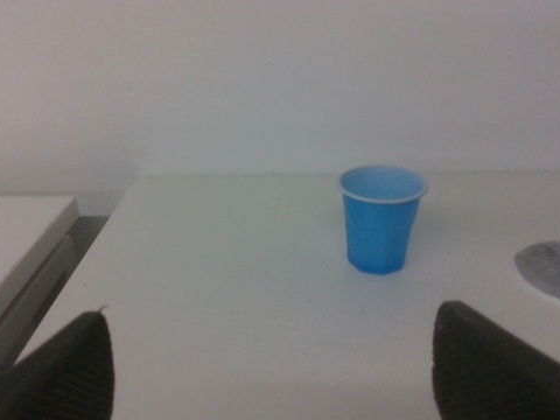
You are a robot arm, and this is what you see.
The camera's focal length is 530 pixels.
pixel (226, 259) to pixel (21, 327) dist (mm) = 197
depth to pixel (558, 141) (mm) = 614
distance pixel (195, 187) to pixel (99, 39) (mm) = 192
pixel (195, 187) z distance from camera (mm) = 615
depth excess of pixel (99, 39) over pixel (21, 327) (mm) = 97
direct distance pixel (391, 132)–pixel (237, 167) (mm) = 185
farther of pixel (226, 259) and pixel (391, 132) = pixel (391, 132)
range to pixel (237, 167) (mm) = 640
